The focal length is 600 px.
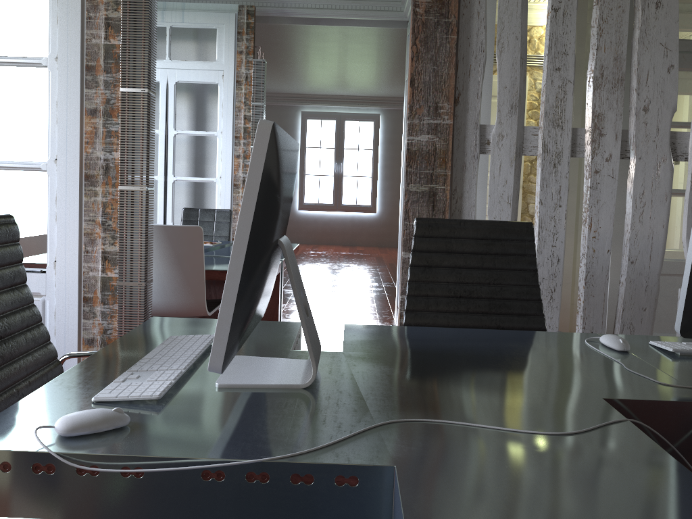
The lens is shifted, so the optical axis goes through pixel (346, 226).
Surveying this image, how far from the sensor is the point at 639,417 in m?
1.13

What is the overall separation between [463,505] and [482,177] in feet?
6.83

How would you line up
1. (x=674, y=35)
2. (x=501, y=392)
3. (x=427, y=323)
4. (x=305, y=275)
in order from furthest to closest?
1. (x=305, y=275)
2. (x=674, y=35)
3. (x=427, y=323)
4. (x=501, y=392)

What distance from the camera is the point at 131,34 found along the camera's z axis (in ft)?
7.95

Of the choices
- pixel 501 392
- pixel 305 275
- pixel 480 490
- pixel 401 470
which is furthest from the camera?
pixel 305 275

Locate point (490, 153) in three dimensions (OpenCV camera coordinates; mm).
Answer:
(583, -292, 2420)

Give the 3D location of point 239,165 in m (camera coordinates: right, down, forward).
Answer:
(-0.99, -0.57, 5.58)

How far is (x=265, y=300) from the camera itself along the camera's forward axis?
48.4 inches

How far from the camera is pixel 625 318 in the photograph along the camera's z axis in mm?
2434

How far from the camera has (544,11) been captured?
5777 millimetres

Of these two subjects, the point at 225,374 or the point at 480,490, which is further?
the point at 225,374

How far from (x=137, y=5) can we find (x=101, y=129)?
1.71 feet

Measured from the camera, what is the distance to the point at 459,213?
2.41 metres

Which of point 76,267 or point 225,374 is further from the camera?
point 76,267

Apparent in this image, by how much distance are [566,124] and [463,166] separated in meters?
0.44

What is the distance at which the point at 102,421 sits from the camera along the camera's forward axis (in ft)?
2.91

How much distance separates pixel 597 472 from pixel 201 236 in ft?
7.52

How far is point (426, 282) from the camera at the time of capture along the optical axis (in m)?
2.07

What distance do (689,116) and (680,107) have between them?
22cm

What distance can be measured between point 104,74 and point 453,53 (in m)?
1.41

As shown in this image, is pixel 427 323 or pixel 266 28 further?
pixel 266 28

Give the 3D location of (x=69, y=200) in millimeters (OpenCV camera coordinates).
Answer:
(-1152, -107, 2490)

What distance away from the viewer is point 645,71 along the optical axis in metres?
2.38
